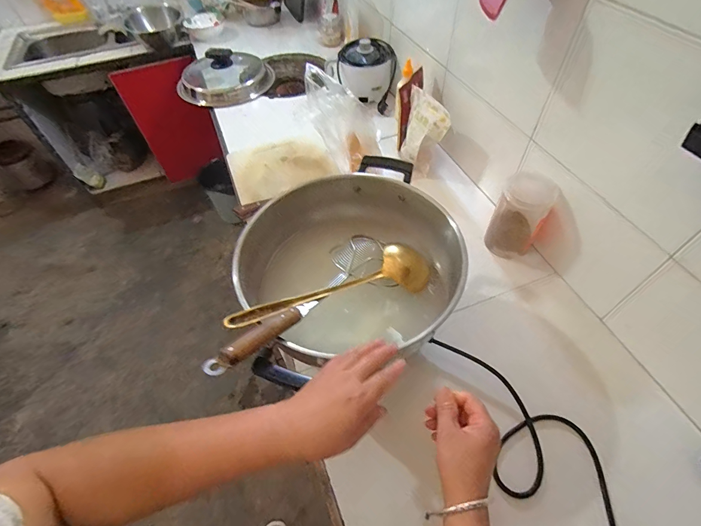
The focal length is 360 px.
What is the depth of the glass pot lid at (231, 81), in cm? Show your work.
Endpoints: (179, 78), (275, 78)
Physical size ≈ 34.9 cm
Size in pixels = 275 - 179 = 96 px
Depth = focal length × physical size / size in pixels = 360 × 34.9 / 96 = 130.9 cm
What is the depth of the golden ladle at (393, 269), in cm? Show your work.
Endpoints: (225, 317), (431, 276)
Physical size ≈ 32.4 cm
Size in pixels = √((431 - 225)² + (317 - 276)²) = 210 px
Depth = focal length × physical size / size in pixels = 360 × 32.4 / 210 = 55.5 cm
